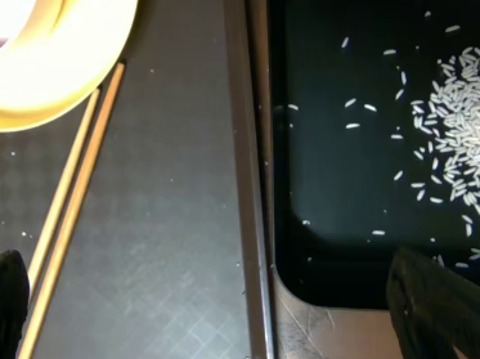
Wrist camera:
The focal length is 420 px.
left or right the yellow plate at (4, 95): left
TCP to the yellow plate at (4, 95) along tool axis: 196 mm
